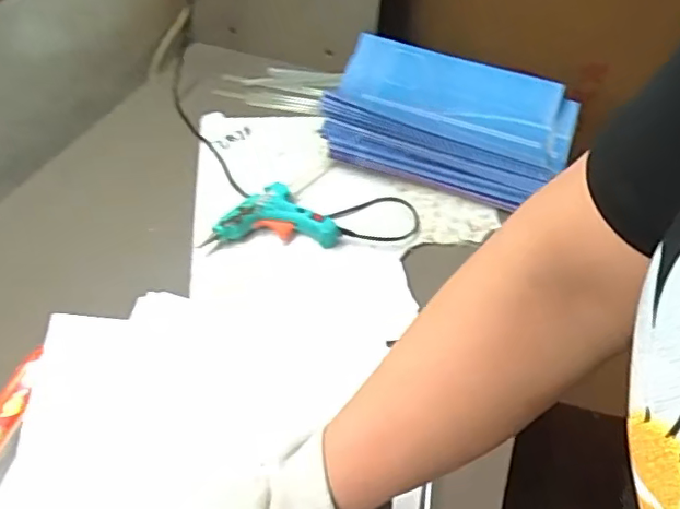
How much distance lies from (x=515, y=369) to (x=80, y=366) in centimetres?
37.9

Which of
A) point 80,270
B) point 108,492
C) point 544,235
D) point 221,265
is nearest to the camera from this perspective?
point 544,235

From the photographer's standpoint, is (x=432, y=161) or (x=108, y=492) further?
(x=432, y=161)

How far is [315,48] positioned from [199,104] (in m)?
0.50

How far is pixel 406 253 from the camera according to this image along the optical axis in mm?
687

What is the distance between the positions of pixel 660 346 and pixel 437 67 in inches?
27.86

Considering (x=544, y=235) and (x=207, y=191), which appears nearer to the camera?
(x=544, y=235)

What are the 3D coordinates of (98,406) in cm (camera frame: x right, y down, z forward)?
(-20.5, 13.0, 52.6)

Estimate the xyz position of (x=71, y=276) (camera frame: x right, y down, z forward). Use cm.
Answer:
(-39.6, 3.3, 91.2)

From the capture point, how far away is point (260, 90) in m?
0.92

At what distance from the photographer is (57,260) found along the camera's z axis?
88.5 cm

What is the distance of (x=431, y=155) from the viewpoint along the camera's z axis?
2.456 feet

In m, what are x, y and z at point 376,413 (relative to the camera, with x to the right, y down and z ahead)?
(0.020, 0.089, 0.344)

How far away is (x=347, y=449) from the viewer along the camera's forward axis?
0.35 metres

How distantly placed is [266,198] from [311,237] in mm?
69

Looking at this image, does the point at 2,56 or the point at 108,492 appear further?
the point at 2,56

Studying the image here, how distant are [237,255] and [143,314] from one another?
0.414 ft

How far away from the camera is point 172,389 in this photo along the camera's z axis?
55.4 cm

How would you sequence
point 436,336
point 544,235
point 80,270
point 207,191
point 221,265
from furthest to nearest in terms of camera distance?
point 80,270 → point 207,191 → point 221,265 → point 436,336 → point 544,235

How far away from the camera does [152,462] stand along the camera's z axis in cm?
52.2

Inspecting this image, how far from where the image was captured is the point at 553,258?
0.30 meters

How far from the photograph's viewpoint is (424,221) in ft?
2.41

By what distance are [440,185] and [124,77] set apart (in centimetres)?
65.5
